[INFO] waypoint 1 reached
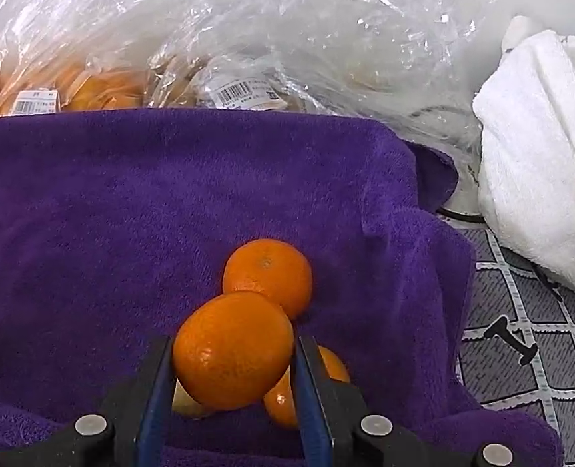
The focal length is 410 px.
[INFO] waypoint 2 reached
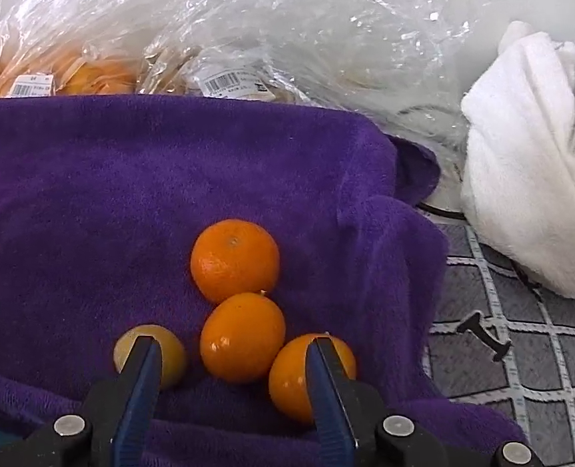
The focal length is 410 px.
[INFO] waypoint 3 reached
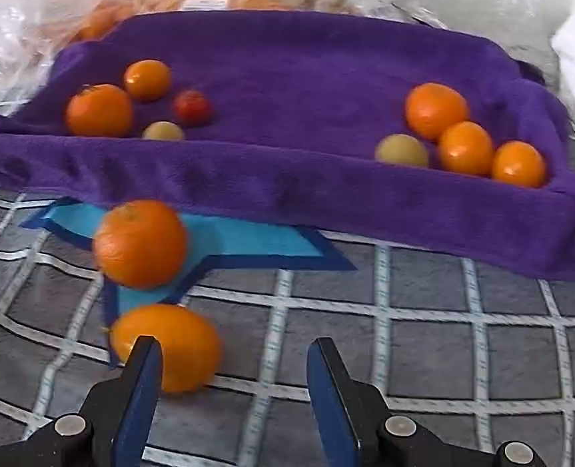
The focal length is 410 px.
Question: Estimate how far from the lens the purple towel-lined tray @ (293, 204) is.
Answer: It's 18.9 centimeters away.

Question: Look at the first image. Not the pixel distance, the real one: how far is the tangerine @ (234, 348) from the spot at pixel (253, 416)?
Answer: Somewhere around 6.5 centimeters.

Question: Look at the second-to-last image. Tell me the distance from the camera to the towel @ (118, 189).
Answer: 23.3 centimeters, roughly.

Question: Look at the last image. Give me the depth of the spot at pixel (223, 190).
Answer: The camera is 19.0 centimeters from the spot at pixel (223, 190).

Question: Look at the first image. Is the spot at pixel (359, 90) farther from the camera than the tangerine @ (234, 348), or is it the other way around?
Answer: It would be the spot at pixel (359, 90).

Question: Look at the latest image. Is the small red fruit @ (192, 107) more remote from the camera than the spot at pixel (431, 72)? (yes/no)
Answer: No

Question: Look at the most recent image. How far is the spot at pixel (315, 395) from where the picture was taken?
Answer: It's roughly 10.2 centimeters from the lens.

